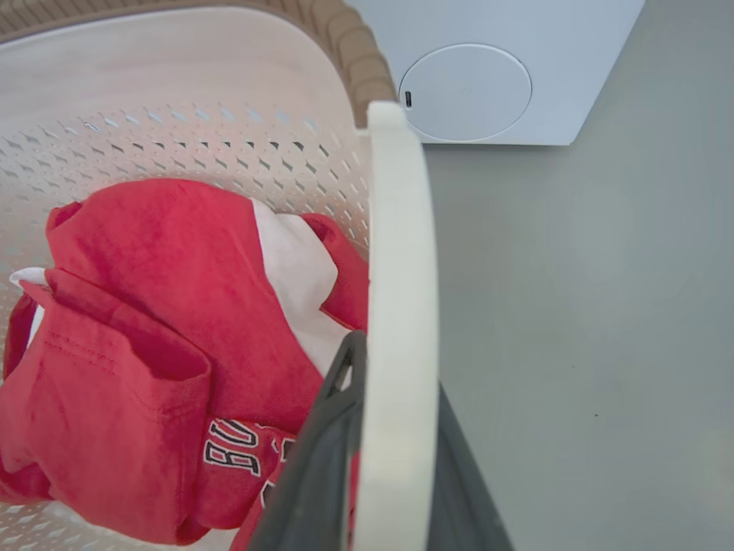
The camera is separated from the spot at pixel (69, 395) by 142 mm.
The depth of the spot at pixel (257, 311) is 146 mm.
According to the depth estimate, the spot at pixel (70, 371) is 142 mm from the camera.
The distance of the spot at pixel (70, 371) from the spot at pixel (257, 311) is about 75 mm.
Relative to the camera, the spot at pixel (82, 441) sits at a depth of 141 mm.
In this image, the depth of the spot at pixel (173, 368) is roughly 139 mm.
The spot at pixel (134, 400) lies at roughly 133 mm from the camera.
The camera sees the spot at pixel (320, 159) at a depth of 142 mm.
